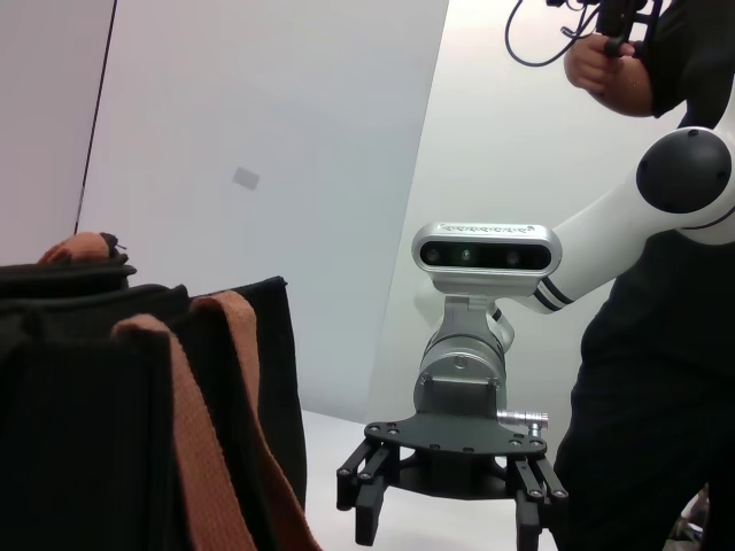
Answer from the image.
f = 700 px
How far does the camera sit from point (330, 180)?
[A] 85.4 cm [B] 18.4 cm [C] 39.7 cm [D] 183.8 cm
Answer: [A]
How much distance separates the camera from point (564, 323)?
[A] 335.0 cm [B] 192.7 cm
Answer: [B]
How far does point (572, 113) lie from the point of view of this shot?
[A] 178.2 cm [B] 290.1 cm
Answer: [A]
